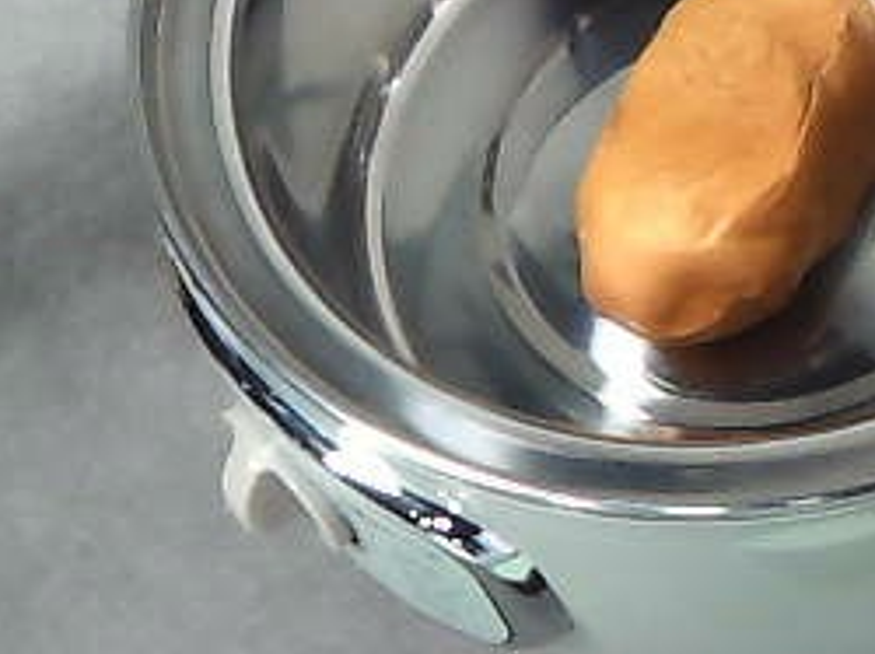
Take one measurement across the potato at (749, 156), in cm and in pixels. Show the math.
True size ≈ 5.8 cm
Opposite edges: (625, 94), (860, 212)
Size in pixels = √((860 − 625)² + (212 − 94)²) = 263 px
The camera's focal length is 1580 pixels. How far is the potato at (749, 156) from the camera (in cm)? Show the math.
Distance from the camera = focal length × true size ÷ size in pixels = 1580 × 5.8 ÷ 263 = 34.8 cm
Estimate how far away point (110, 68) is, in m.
0.51
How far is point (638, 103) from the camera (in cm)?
33.6
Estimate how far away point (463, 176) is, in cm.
41.3
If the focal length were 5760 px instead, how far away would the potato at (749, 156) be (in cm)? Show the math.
Distance from the camera = focal length × true size ÷ size in pixels = 5760 × 5.8 ÷ 263 = 127.0 cm
